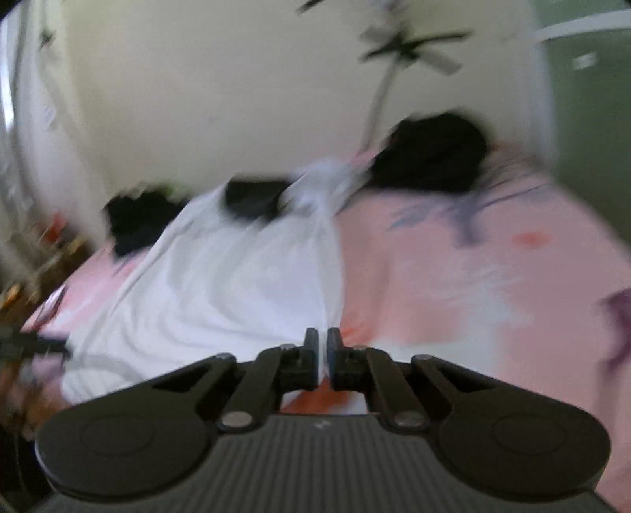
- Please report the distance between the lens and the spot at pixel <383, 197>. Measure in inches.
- 16.0 inches.
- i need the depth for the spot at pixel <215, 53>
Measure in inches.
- 21.3 inches.
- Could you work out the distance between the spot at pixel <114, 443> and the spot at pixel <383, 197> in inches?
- 16.2 inches.
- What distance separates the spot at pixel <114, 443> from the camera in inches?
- 1.6 inches.
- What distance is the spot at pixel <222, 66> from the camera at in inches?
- 22.0 inches.
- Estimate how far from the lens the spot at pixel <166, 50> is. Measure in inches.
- 21.6 inches.
